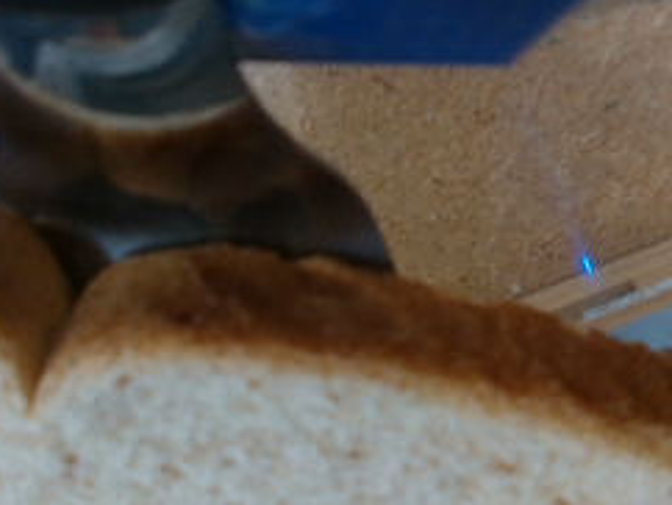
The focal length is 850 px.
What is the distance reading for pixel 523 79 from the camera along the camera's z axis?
0.238m

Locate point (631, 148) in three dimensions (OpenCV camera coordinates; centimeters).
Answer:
(8.4, -3.0, 24.4)

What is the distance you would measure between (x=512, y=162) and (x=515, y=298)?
0.043 meters

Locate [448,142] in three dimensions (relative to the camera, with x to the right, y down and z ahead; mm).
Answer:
(32, -32, 245)

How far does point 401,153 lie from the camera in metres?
0.247

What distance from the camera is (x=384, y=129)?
0.801 feet

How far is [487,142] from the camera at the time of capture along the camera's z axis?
0.245 metres

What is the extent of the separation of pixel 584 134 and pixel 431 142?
0.141 ft

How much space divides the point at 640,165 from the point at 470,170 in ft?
0.157

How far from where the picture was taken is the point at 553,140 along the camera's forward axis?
0.244 meters

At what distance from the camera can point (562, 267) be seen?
0.847 feet

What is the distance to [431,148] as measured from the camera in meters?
0.246

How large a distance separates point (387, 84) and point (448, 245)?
0.053 meters

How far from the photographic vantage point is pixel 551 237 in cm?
25.5

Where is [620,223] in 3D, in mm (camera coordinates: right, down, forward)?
(84, -9, 252)

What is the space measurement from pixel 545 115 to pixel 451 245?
0.047 meters

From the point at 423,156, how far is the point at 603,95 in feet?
0.171

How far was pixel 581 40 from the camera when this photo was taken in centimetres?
23.3
